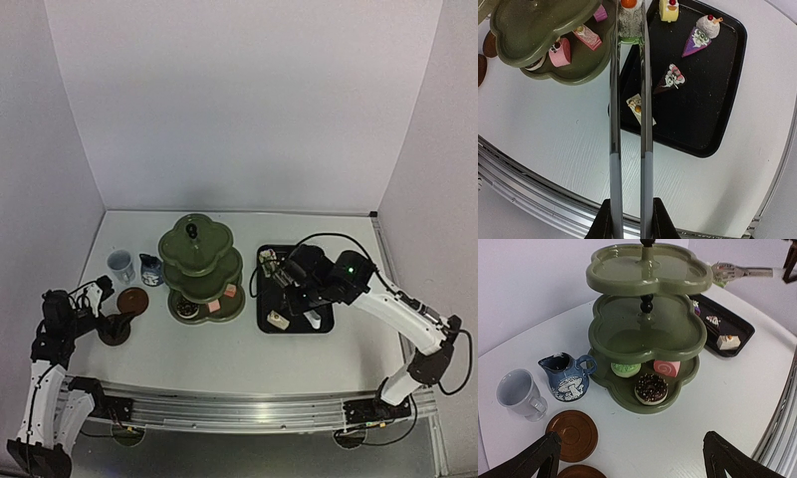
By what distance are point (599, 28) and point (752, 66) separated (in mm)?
376

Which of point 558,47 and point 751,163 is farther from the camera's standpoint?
point 751,163

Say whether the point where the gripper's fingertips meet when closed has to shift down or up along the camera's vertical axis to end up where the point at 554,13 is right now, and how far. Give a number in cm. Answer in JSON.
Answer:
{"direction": "up", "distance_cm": 22.2}

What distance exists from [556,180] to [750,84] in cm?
51.2

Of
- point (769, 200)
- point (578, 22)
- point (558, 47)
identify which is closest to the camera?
point (578, 22)

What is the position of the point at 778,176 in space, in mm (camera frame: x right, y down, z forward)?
(409, 160, 348)

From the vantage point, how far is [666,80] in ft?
1.03

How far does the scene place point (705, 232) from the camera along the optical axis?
349 millimetres

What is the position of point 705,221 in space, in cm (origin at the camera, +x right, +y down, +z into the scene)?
(17.7, 25.3, 34.8)

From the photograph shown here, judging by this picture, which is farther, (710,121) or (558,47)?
(710,121)

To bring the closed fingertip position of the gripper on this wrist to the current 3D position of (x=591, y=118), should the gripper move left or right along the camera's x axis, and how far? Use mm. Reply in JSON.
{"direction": "left", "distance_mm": 88}

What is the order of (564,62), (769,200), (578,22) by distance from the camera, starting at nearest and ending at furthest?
1. (578,22)
2. (564,62)
3. (769,200)

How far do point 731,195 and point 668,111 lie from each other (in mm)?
262

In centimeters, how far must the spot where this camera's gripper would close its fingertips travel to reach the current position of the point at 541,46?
23.7

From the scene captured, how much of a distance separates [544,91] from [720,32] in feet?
1.45

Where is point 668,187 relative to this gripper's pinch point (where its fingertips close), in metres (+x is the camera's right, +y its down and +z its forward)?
(0.075, 0.096, 0.256)

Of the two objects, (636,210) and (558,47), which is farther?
(636,210)

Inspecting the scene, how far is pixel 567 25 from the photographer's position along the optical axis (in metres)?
0.21

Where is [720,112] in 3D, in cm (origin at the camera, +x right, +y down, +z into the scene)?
(19.0, -1.6, 34.2)

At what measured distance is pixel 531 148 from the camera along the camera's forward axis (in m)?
0.36

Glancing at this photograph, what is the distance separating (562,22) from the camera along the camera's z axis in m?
0.21

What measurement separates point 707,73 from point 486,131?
0.60m

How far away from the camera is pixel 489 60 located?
35.9cm

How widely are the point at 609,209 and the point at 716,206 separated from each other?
38.4 centimetres

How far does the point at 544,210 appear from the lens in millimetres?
347

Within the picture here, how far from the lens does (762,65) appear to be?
0.34 m

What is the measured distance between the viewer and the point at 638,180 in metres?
0.35
